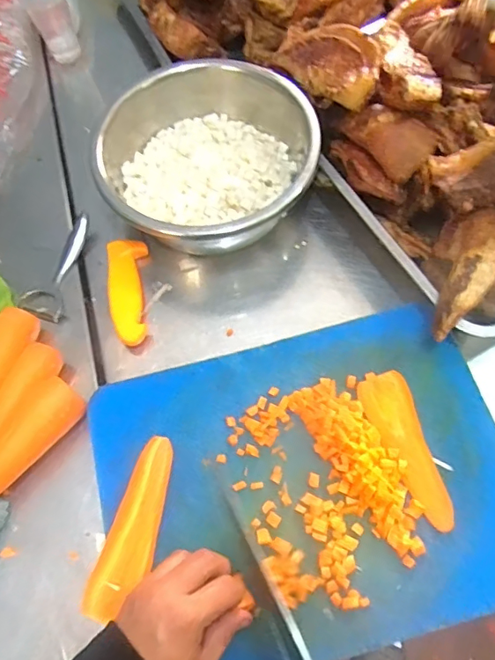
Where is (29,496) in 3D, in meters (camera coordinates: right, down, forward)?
(-0.222, 0.170, 0.515)

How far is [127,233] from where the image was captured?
66.4 cm

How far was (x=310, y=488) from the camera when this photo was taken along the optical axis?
491 mm

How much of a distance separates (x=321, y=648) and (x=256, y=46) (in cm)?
72.8

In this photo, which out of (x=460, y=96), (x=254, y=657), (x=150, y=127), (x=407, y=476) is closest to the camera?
(x=254, y=657)

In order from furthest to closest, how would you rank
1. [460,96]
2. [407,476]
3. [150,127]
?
[150,127] → [460,96] → [407,476]

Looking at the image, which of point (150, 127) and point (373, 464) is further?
point (150, 127)

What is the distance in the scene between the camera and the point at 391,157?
0.551 metres

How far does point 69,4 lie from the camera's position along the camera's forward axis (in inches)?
28.78

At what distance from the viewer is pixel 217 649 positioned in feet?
1.331

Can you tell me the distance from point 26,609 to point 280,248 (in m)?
0.487

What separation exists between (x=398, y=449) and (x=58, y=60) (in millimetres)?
739

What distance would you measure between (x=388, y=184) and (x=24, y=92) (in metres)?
0.542

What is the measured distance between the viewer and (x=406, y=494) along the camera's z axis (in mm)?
481

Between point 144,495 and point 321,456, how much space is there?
17.5cm

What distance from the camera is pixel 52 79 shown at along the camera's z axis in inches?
30.22

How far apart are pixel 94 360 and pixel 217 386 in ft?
0.499

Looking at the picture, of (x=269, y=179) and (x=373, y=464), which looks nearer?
(x=373, y=464)

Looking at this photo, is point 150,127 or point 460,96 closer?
point 460,96

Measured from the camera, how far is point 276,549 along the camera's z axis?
0.470m

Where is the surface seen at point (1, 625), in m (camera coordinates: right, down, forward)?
(-0.232, 0.279, 0.477)

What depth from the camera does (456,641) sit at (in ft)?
3.749

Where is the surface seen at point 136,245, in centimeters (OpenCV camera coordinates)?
(-13.7, -10.5, 62.6)
